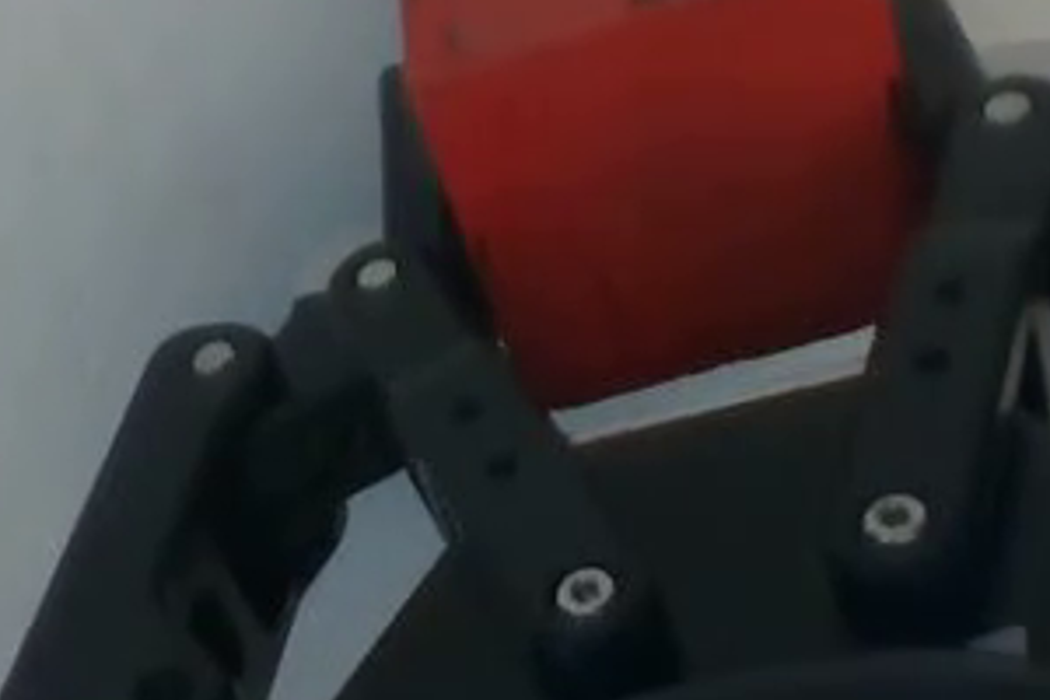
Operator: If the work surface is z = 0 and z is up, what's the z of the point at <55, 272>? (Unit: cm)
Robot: The point at <55, 272> is 0 cm above the work surface.
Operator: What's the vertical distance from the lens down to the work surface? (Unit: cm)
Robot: The lens's height over the work surface is 28 cm.
